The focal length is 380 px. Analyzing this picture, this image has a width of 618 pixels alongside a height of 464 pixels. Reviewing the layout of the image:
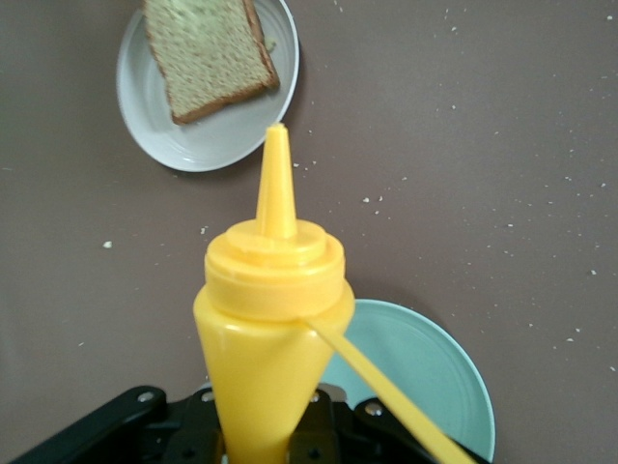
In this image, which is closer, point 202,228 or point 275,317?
point 275,317

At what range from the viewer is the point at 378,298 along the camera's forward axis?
0.33m

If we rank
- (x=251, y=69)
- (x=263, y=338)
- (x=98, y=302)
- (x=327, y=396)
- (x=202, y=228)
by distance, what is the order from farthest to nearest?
(x=98, y=302), (x=202, y=228), (x=251, y=69), (x=327, y=396), (x=263, y=338)

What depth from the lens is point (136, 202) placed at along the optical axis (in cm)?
41.2

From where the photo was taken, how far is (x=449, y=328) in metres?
0.32

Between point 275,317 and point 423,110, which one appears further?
point 423,110

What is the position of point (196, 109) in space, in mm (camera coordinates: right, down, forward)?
(-113, -122, 367)

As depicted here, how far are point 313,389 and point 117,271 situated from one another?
39.0cm

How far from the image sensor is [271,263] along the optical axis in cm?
8.8

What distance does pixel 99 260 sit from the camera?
427 millimetres

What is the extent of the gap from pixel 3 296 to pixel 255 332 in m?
0.54

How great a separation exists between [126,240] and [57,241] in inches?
4.07

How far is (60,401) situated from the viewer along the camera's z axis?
1.453 ft

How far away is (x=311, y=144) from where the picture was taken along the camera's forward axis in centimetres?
35.3

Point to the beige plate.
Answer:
(208, 144)

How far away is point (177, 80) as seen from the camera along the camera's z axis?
0.36m

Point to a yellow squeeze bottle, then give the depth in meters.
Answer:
[273,329], 0.086 meters

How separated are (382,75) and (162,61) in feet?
0.70

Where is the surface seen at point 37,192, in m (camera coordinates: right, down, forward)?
(-0.337, -0.050, 0.455)
